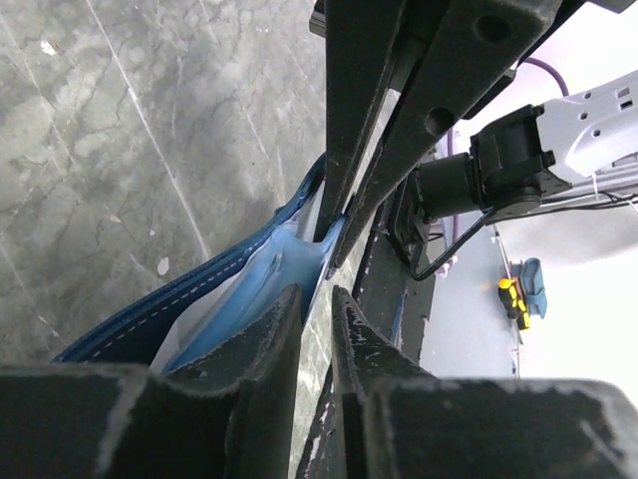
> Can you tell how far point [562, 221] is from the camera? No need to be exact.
98 cm
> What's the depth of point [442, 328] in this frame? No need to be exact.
47 cm
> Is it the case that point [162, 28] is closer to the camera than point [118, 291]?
Nope
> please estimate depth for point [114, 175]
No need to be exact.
18 cm
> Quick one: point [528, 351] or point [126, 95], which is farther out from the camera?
Point [528, 351]
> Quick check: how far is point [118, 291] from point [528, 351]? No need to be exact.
94 cm
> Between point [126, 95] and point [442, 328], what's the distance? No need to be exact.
39 cm
